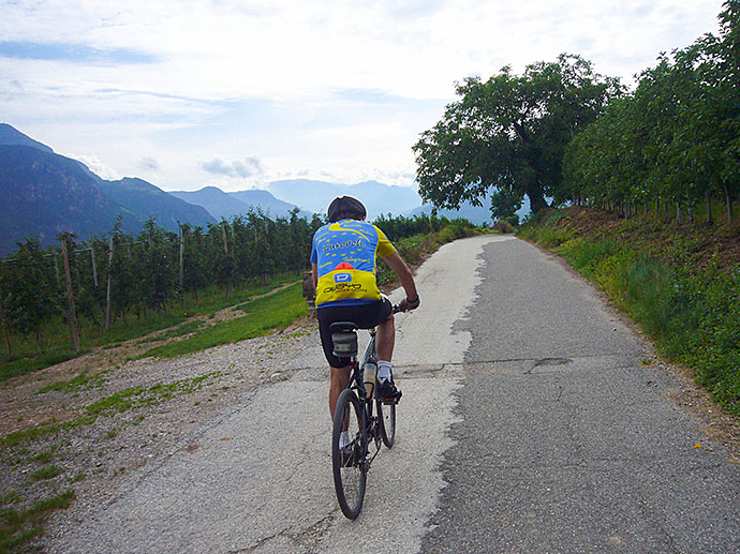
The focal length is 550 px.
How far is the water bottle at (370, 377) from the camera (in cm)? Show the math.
Opposite edges: (370, 363), (369, 395)
Real size: about 23.1 cm
Size in the image = sqrt((370 - 369)^2 + (395 - 363)^2) = 32 px
Distance = focal length * real size / size in the image = 550 * 23.1 / 32 = 397.0 cm
